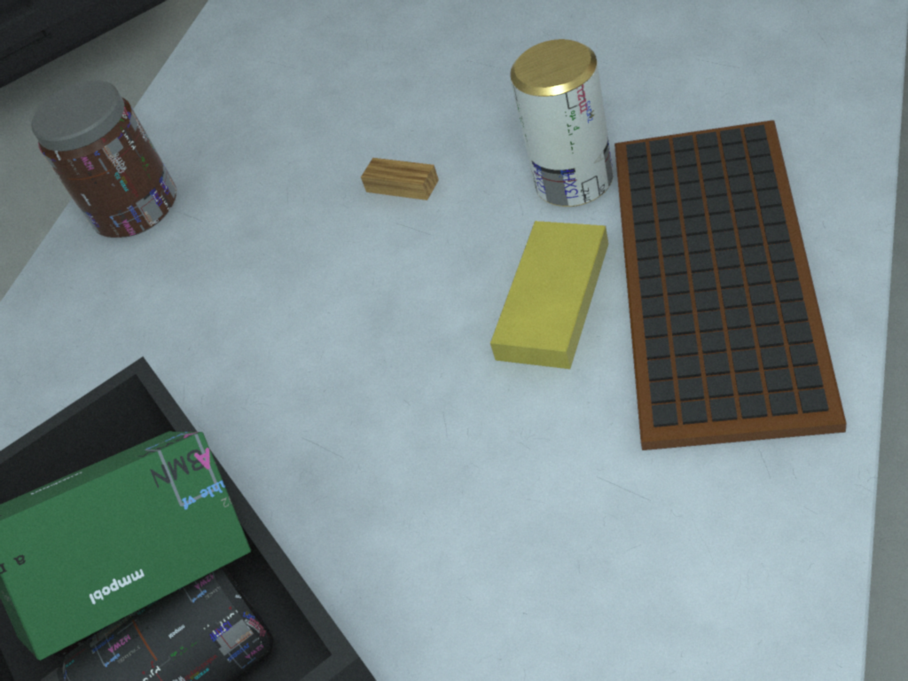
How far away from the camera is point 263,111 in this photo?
1056mm

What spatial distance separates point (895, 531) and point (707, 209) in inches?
25.83

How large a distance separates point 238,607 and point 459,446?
196 mm

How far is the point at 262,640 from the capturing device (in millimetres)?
636

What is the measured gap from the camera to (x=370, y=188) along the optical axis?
0.94 meters

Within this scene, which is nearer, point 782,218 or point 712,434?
point 712,434

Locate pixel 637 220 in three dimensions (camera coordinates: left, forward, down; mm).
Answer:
(-142, 824, -93)

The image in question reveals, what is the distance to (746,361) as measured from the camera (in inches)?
28.31

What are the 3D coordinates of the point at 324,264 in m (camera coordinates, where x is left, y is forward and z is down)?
(0.109, 0.896, -0.064)

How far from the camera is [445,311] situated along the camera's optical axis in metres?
0.83

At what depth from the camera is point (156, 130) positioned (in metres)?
1.08

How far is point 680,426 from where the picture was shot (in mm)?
701

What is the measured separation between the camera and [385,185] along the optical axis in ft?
3.03

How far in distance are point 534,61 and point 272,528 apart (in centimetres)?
39.5

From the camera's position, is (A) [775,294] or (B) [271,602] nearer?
(B) [271,602]

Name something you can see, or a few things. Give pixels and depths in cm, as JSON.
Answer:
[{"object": "can", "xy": [563, 121], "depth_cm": 80.2}, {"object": "box", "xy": [551, 294], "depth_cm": 78.9}]

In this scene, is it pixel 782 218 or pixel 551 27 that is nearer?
pixel 782 218

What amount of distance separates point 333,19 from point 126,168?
0.32 metres
